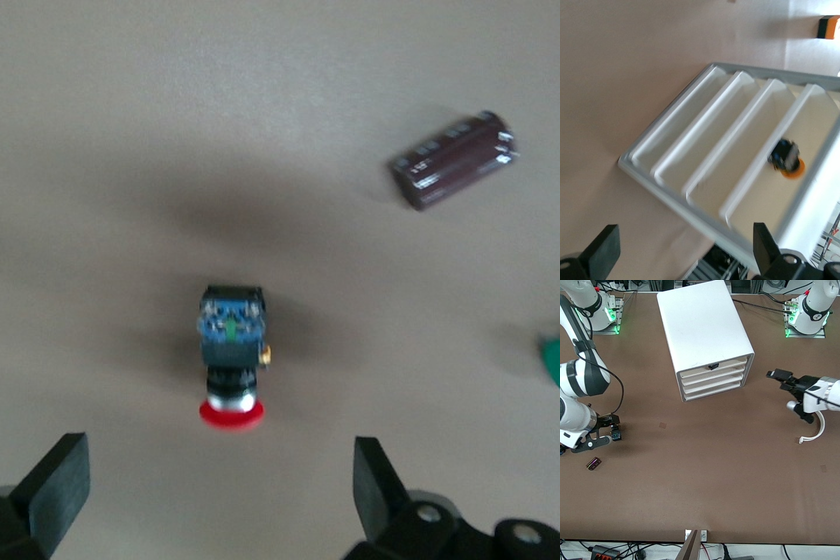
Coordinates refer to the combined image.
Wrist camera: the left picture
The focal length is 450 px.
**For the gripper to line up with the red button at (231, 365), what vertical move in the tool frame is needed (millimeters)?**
up 4

